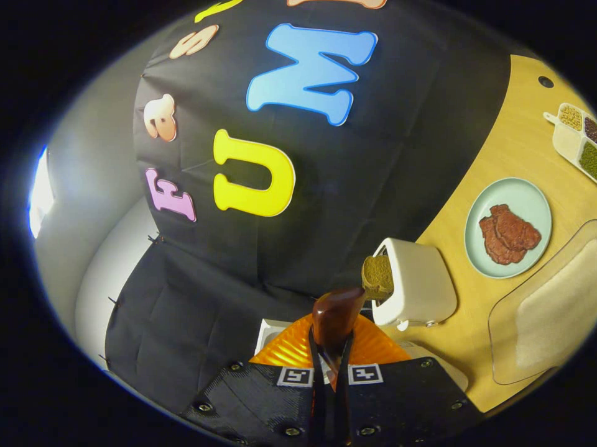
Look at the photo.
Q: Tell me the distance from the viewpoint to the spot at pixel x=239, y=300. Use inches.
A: That's 34.6 in.
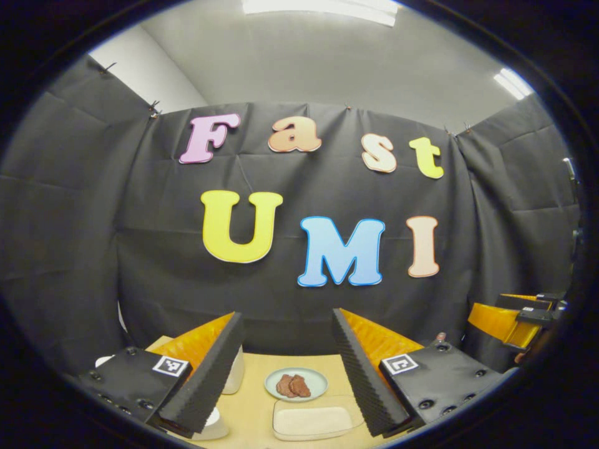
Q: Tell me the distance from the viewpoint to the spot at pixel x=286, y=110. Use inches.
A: That's 36.3 in.
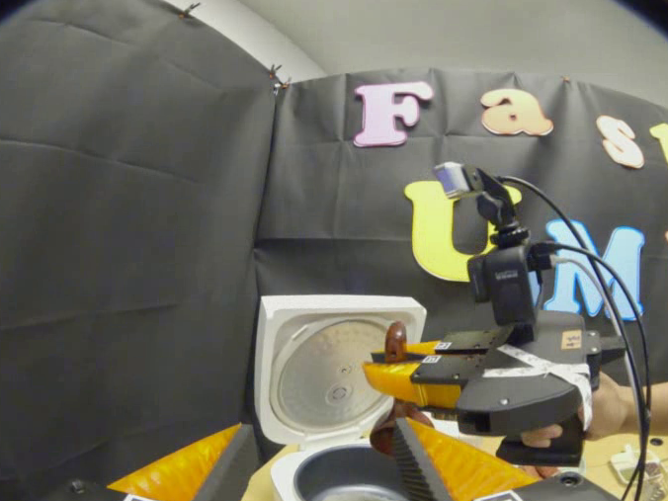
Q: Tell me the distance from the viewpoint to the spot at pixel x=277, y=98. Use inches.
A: That's 48.4 in.
